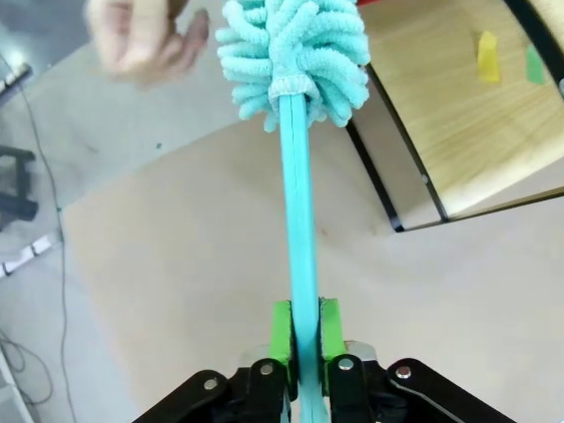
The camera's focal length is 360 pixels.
The teal duster at <299, 31> is at a depth of 11.9 cm.
The teal duster at <299, 31> and the spot at pixel <5, 217> sit about 181.8 cm from each other.
Of the spot at pixel <5, 217> and the spot at pixel <440, 418>, the one sitting further away is the spot at pixel <5, 217>.
The direct distance between the spot at pixel <310, 83> and the spot at pixel <134, 92> works out to 154.3 cm.
The spot at pixel <47, 47> sits 149.2 cm from the camera.
The spot at pixel <310, 83> has a depth from the camera of 12.6 cm.
From where the picture was taken, the spot at pixel <343, 358> is about 10.7 cm away.
